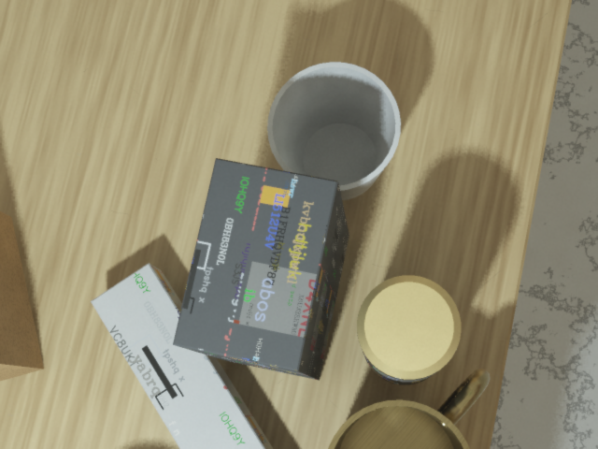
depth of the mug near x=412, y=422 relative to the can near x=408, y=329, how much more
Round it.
The depth gap between the can near x=408, y=329 and the farther mug near x=412, y=422 is 12cm.
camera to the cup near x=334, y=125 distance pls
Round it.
Looking through the camera, the cup near x=334, y=125 is about 66cm away.
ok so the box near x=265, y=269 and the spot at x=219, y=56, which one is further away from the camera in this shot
Seen from the camera, of the box near x=265, y=269 and the spot at x=219, y=56 the further one is the spot at x=219, y=56.
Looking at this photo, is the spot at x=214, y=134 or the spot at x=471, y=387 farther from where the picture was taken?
Of the spot at x=214, y=134 and the spot at x=471, y=387, the more distant from the viewpoint is the spot at x=214, y=134.
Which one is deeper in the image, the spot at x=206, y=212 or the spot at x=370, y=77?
Between the spot at x=206, y=212 and the spot at x=370, y=77, the one that lies farther from the camera is the spot at x=370, y=77.
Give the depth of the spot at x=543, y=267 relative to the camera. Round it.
From where the picture was taken, the spot at x=543, y=267 is about 126cm away.
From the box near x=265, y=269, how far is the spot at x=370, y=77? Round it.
The actual distance between the box near x=265, y=269 and the spot at x=370, y=77 is close to 16cm.
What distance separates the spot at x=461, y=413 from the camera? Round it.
The distance between the camera and the spot at x=461, y=413 comes out to 54cm.
